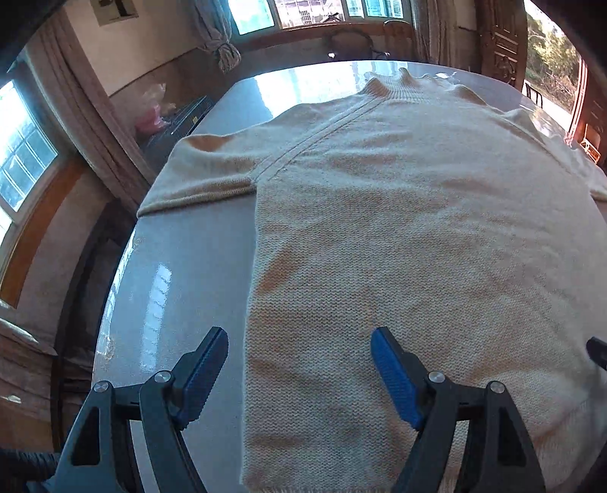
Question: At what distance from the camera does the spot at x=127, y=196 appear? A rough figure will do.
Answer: 1214 millimetres.

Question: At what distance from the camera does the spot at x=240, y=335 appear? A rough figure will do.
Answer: 150 millimetres.

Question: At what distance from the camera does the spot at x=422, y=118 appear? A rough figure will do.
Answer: 235 millimetres.

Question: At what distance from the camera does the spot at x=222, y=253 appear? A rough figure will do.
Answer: 190 millimetres.

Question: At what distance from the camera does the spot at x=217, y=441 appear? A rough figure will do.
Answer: 112 millimetres.

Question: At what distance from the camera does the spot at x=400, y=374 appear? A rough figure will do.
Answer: 79 millimetres.

